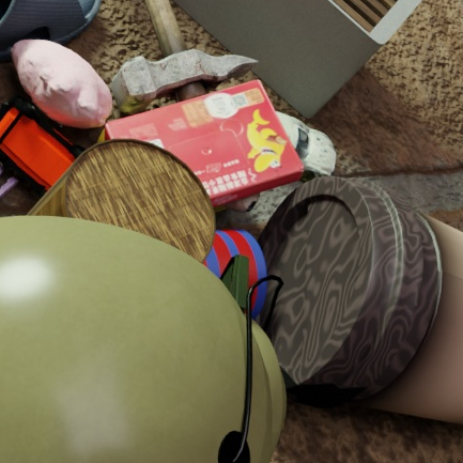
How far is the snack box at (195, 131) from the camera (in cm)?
76.2
